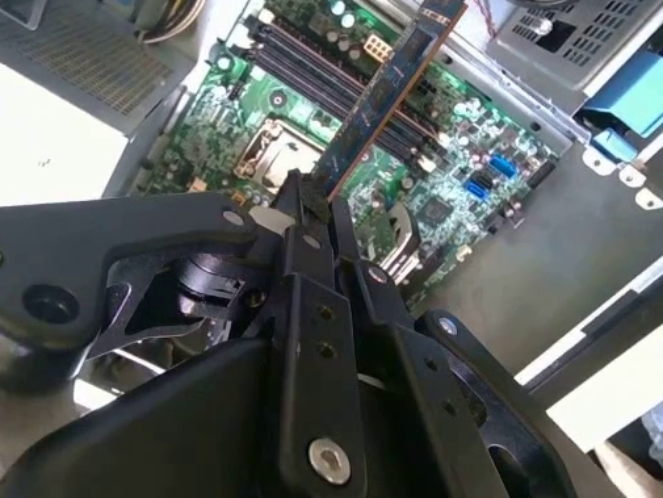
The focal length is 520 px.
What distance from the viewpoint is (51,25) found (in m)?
0.26

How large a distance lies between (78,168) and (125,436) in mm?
200

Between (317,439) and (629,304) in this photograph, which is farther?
(629,304)

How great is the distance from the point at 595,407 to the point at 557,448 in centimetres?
54.2

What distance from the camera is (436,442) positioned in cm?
7.4

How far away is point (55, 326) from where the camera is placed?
0.06 metres

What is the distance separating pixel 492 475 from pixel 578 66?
225 mm

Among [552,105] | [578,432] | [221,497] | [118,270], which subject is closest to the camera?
[221,497]

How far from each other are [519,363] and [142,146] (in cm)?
26.4

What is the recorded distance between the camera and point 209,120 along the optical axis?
363mm

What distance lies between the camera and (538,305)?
33.6 centimetres

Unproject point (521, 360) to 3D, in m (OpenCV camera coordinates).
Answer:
(0.114, 0.067, 0.321)

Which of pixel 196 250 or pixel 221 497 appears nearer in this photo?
pixel 221 497

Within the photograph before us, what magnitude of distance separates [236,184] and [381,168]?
4.29 inches

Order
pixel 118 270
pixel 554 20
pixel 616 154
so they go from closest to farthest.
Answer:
pixel 118 270 < pixel 616 154 < pixel 554 20

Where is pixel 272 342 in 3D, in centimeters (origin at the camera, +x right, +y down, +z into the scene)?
(-1.0, 1.6, 8.9)

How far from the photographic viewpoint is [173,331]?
4.08 inches

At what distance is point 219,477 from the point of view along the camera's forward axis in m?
0.06

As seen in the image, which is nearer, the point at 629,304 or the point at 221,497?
the point at 221,497

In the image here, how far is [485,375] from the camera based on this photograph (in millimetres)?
106

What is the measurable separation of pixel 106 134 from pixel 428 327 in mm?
174

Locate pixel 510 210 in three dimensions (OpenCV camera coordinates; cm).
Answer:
(13.3, -2.9, 39.5)

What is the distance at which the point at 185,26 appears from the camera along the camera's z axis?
1.055ft
